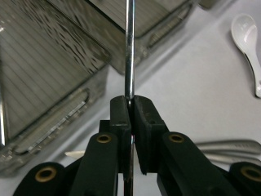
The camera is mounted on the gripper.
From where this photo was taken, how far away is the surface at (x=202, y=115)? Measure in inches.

approx. 9.5 in

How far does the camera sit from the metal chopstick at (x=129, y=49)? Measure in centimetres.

approx. 8.6 cm

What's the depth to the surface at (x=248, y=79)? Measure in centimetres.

approx. 27.7 cm

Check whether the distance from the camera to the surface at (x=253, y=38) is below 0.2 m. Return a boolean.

false

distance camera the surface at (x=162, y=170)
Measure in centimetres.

approx. 7.3 cm

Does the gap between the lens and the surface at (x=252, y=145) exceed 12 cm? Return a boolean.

true

